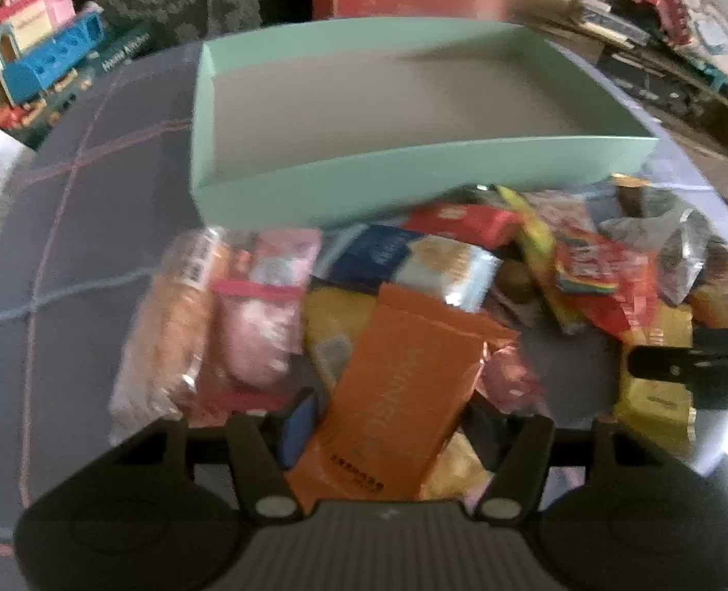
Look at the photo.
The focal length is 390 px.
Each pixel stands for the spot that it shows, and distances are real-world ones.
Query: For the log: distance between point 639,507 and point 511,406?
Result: 14.0cm
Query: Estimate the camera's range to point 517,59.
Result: 40.2cm
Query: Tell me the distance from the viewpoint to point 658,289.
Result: 21.8cm
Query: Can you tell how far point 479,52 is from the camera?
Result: 39.4cm
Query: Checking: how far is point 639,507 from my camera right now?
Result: 4.7cm
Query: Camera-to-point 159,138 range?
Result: 30.4cm
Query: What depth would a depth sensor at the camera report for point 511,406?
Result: 18.3cm
